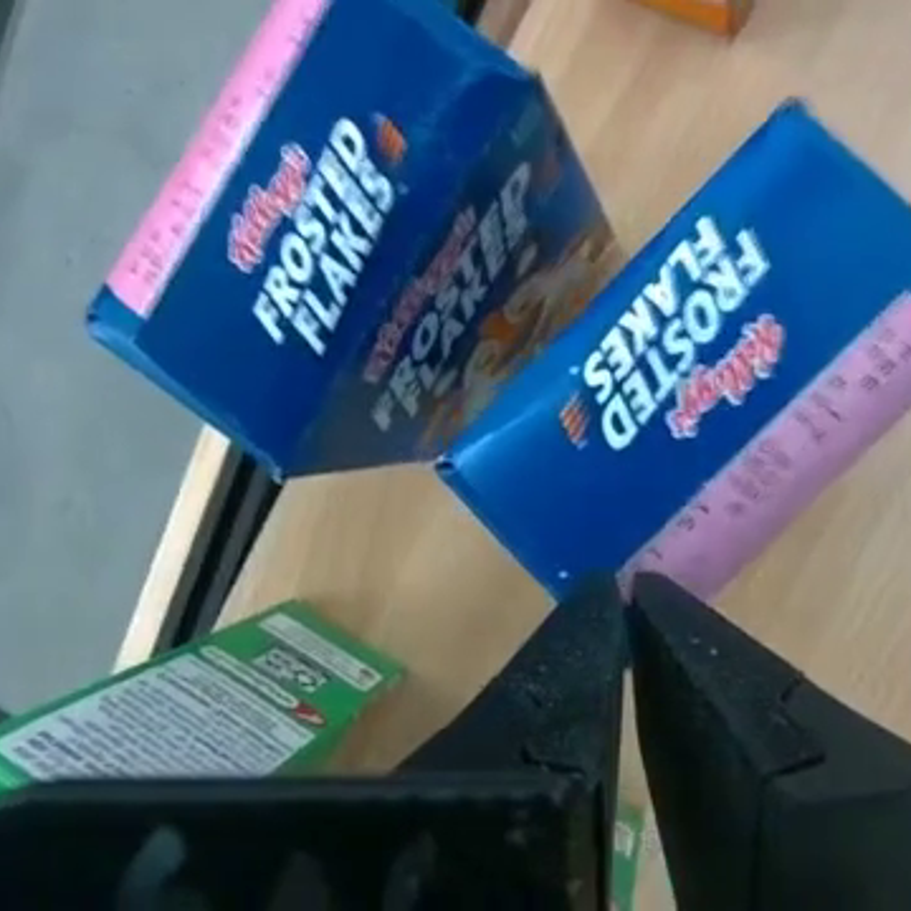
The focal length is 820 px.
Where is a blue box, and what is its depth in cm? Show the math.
Pixel: (368, 254)
Opposite edges: (223, 430), (505, 53)
Apparent span = sqrt((505 - 223)**2 + (430 - 53)**2) = 471 px
True span ~ 6.8 cm
Depth = focal length * true span / apparent span = 820 * 6.8 / 471 = 11.8 cm
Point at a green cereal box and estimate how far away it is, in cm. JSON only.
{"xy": [236, 707], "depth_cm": 18.3}
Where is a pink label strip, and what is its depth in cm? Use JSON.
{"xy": [902, 355], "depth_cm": 10.3}
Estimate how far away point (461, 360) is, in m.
0.169
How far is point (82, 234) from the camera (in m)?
1.264
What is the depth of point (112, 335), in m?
0.125
